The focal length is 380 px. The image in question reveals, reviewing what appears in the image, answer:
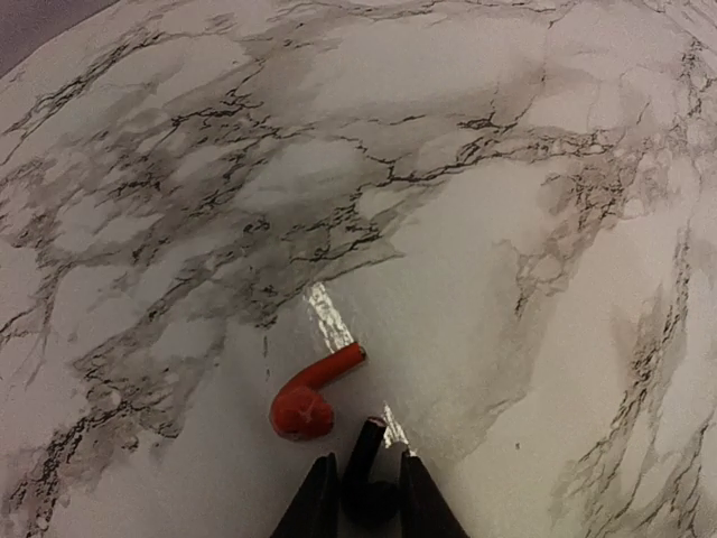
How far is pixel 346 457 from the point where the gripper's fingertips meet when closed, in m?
0.008

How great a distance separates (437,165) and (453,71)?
50 mm

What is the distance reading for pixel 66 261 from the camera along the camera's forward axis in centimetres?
11.0

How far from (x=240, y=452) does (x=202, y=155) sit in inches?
3.93

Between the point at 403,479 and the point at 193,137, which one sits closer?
the point at 403,479

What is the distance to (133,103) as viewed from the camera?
0.426ft

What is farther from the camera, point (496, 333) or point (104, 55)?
point (104, 55)

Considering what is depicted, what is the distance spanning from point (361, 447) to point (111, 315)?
9.0cm

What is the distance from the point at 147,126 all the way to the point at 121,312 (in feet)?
0.246

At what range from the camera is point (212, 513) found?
9.1 cm

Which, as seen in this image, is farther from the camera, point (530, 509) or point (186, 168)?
point (186, 168)

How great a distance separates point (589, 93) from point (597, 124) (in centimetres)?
1.9

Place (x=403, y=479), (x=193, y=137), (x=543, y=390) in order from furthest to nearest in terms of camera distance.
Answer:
1. (x=193, y=137)
2. (x=543, y=390)
3. (x=403, y=479)

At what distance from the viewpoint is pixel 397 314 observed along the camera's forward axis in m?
0.110

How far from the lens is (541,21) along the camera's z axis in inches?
6.05

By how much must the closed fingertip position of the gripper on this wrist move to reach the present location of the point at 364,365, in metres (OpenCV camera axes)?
(-0.001, -0.028, 0.012)

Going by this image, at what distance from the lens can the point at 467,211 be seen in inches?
4.71

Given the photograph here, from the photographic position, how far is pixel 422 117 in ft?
0.425

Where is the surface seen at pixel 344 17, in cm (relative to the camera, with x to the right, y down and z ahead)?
(-1.0, -11.9, 14.5)

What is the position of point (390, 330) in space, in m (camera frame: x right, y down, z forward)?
(0.007, 0.015, 0.108)

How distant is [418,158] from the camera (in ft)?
0.409

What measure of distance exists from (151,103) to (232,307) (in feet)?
0.320

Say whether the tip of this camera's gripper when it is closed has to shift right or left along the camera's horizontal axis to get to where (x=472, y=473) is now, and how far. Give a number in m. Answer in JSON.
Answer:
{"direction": "right", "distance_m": 0.030}

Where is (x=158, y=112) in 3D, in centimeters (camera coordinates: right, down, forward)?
(-8.4, -6.6, 12.8)

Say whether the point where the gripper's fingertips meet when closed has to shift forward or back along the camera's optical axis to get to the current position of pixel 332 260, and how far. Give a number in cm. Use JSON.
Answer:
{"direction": "forward", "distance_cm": 2.1}

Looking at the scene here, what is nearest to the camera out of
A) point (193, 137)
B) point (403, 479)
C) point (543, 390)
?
point (403, 479)

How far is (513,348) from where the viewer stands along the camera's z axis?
0.108 m
